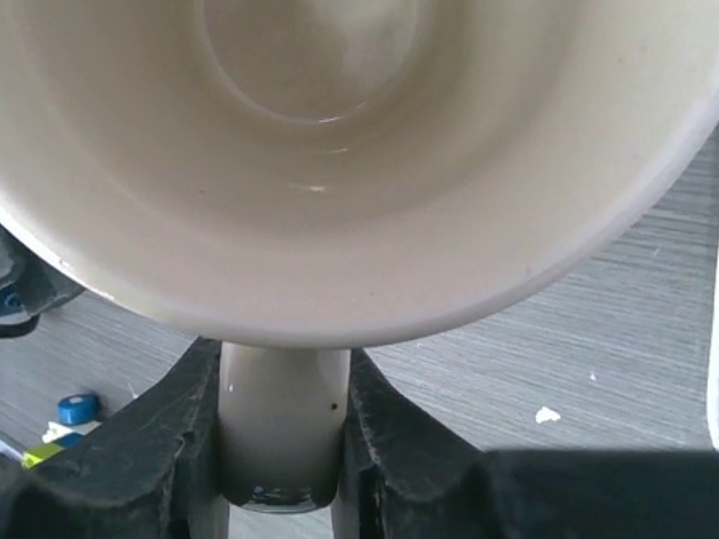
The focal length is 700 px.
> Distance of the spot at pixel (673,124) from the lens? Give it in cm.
Around 8.1 cm
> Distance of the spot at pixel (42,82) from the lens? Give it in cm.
Around 9.3 cm
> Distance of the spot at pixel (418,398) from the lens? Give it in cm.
Around 33.0 cm
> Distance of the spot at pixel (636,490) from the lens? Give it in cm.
Around 3.4 cm
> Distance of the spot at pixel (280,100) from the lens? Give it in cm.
Around 15.3 cm
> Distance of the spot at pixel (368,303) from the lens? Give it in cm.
Around 8.5 cm
